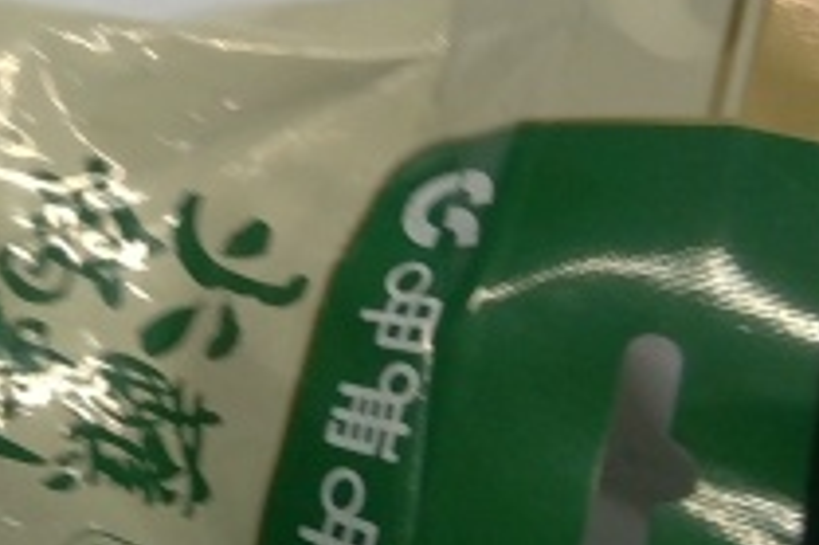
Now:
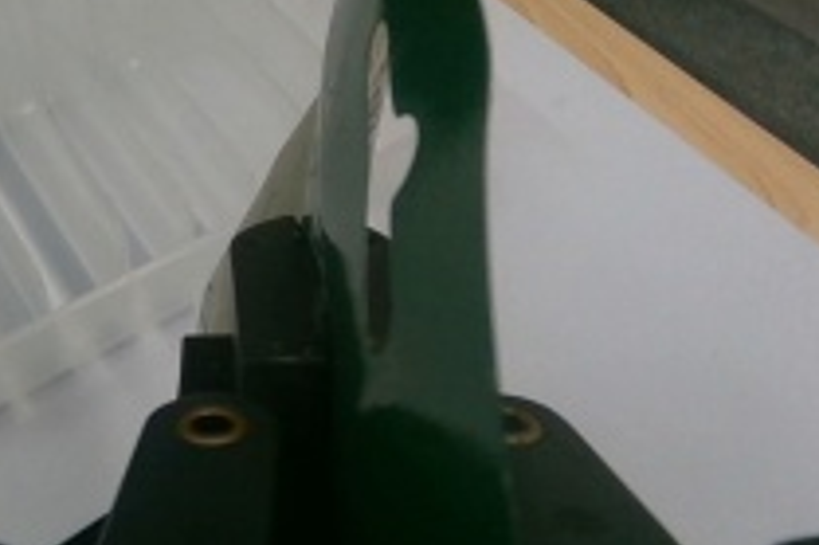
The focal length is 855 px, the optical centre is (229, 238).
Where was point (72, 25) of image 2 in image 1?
out of view
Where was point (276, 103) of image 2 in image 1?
out of view
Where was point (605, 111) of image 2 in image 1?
out of view
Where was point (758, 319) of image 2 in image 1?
out of view
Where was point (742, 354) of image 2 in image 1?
out of view
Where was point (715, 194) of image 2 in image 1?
out of view
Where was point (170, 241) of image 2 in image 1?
out of view
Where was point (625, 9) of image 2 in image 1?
out of view
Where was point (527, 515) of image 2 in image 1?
on the gripper
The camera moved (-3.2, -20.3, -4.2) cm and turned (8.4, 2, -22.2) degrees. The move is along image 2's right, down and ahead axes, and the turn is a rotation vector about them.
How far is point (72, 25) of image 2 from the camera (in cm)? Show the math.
In image 1: out of view, so can't triangulate
Depth: about 35.6 cm
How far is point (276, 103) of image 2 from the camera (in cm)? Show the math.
In image 1: out of view, so can't triangulate
Depth: about 37.2 cm
